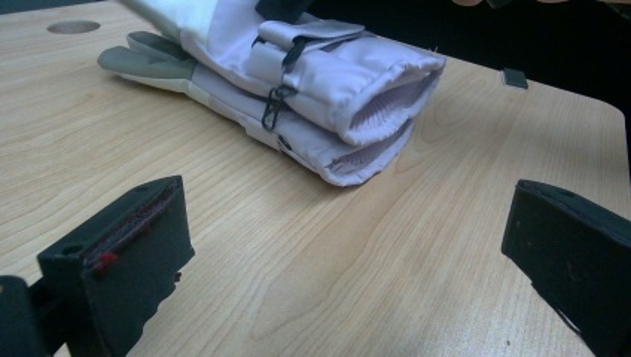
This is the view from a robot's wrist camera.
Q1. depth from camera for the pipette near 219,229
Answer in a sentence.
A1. I don't see a pipette.

Q2. Which one is less deep in the scene, point 54,101 or the glove near 311,82? Answer in a sentence.
A2. Of point 54,101 and the glove near 311,82, the camera is closer to the glove near 311,82.

Q3. Find the depth of point 258,243. Answer in a sentence.
A3. Along the camera's viewing axis, point 258,243 is 15.4cm out.

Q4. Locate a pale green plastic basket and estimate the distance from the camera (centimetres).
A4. This photo doesn't show any pale green plastic basket.

